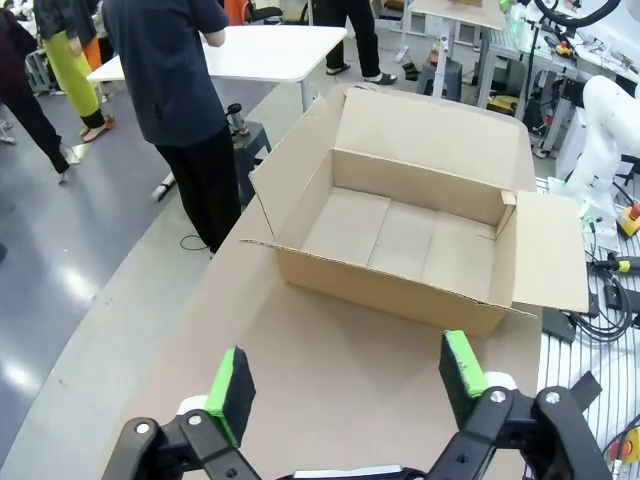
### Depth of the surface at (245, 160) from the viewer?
The camera is 1722 mm from the surface at (245, 160).

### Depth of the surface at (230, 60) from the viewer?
The camera is 1254 mm from the surface at (230, 60).

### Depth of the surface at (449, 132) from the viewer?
The camera is 620 mm from the surface at (449, 132).

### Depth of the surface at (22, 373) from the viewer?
The camera is 1341 mm from the surface at (22, 373).

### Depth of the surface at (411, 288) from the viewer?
The camera is 486 mm from the surface at (411, 288).

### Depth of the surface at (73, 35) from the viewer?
The camera is 1911 mm from the surface at (73, 35).

